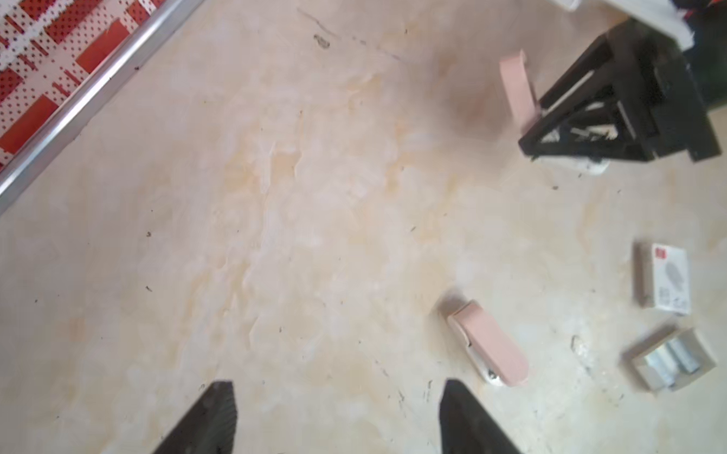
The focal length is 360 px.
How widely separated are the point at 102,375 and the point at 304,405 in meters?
0.177

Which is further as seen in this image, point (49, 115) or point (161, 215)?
point (49, 115)

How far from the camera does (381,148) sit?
14.73 inches

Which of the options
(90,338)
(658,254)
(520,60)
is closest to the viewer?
(520,60)

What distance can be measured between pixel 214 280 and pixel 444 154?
0.827 ft

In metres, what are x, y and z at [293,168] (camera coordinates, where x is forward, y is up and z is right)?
(0.364, 0.057, -0.072)

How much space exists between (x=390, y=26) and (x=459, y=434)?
1.354ft

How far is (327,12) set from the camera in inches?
16.08

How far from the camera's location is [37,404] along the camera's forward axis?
30.3cm

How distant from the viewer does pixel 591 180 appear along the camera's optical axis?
380 mm

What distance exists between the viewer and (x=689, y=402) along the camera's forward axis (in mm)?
341

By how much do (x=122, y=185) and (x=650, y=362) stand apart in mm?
504

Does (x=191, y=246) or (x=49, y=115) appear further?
(x=49, y=115)

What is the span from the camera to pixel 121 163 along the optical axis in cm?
35.3

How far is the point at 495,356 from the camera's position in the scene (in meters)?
0.297

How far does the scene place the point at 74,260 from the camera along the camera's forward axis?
0.330 metres

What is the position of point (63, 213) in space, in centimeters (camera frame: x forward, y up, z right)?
(33.9, 1.3, -29.5)

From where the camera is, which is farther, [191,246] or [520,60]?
[191,246]

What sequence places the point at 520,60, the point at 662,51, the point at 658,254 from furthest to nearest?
the point at 658,254, the point at 520,60, the point at 662,51

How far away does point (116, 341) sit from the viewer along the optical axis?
0.318 metres

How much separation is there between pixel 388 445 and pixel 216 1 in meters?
0.465

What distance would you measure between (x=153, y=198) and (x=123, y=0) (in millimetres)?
236

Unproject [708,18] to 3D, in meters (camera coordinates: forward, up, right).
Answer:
(0.214, 0.112, 0.194)
